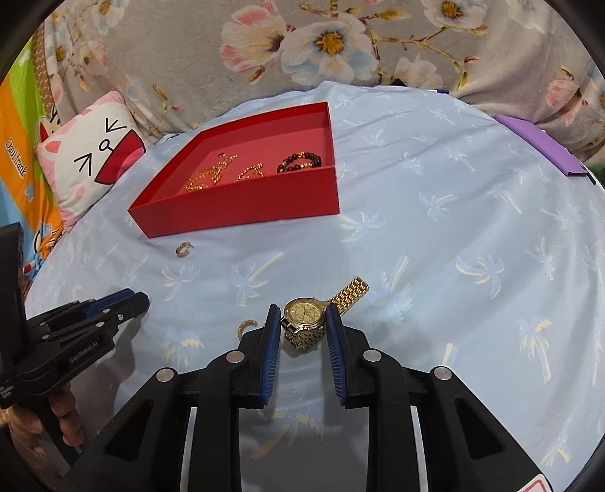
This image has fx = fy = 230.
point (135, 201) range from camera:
229 millimeters
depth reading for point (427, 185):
219 millimeters
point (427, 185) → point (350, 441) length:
240 millimeters
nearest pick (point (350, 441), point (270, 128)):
point (350, 441)
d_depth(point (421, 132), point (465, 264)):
160 millimeters
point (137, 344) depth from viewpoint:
155 millimeters
